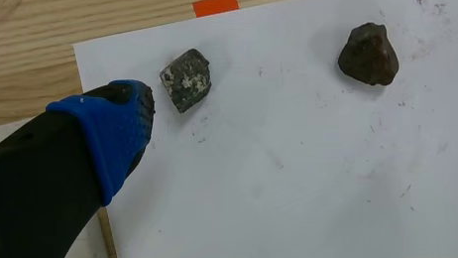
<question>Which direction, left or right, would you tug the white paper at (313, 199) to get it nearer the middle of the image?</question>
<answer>left</answer>
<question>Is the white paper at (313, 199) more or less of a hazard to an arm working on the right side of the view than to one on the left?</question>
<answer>more</answer>
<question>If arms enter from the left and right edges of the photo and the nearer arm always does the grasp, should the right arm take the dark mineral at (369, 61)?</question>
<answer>yes</answer>
